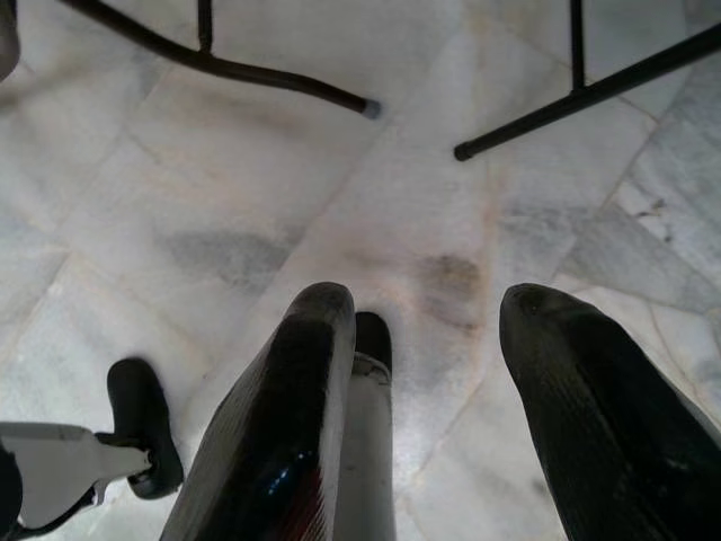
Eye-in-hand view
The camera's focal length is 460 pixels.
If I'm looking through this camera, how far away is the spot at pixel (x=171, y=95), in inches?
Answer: 26.4 in.
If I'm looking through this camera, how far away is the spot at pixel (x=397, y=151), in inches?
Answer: 25.6 in.
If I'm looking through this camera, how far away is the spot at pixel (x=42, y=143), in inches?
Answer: 26.8 in.
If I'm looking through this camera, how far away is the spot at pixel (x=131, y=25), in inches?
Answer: 18.2 in.
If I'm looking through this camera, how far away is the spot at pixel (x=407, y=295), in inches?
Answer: 25.3 in.
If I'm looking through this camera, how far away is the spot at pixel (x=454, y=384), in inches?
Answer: 24.9 in.
